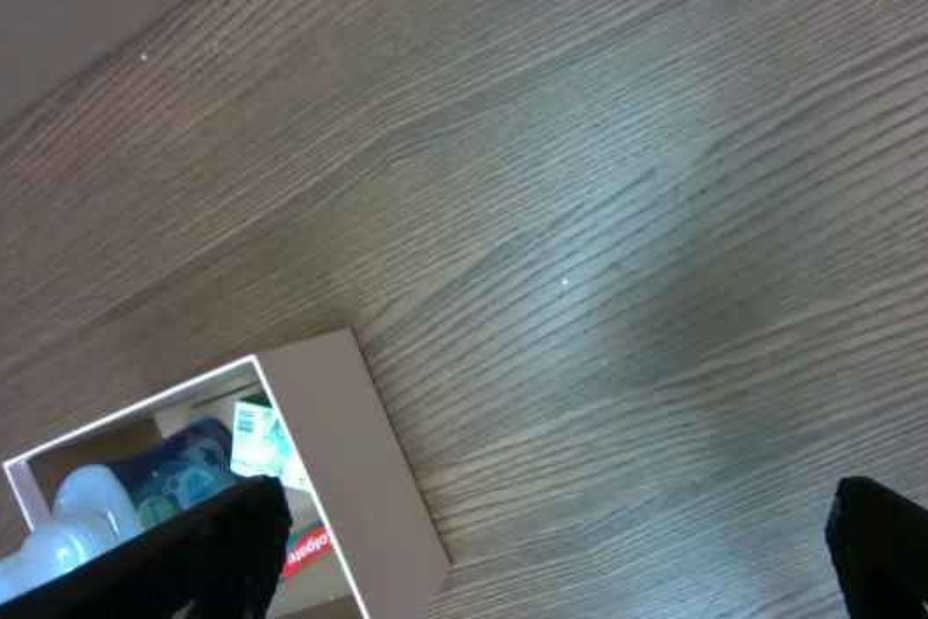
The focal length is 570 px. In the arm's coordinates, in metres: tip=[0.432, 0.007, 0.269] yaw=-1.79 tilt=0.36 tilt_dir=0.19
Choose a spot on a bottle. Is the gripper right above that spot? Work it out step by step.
Bottle: pixel (120, 496)
Spot straight below the gripper: (616, 312)
Offset right in the image ≈ -0.282 m
Offset up in the image ≈ -0.103 m
Image right, in the arm's axes = (cos(yaw), sin(yaw)) = (cos(-1.79), sin(-1.79)) = (-0.217, -0.976)
Image up, in the arm's axes = (-sin(yaw), cos(yaw)) = (0.976, -0.217)
Move = offset right * image right + offset up * image up = -0.282 * (-0.217, -0.976) + (-0.103) * (0.976, -0.217) = (-0.039, 0.298) m
Target = tip + move = (0.432, 0.007) + (-0.039, 0.298) = (0.393, 0.305) m
Distance to move = sqrt((-0.039)^2 + 0.298^2) = 0.301 m
Lined up (within 0.02 m)? 0.301 >= 0.02, so no
